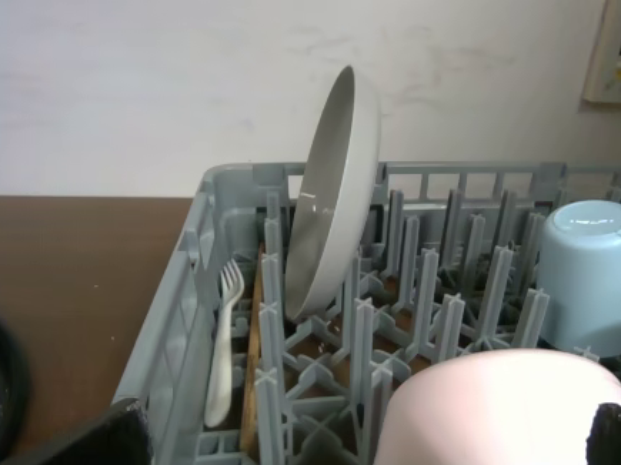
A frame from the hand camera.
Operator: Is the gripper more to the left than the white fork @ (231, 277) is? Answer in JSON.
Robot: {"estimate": false}
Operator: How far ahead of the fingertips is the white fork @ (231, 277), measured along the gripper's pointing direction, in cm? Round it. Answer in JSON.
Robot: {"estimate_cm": 27}
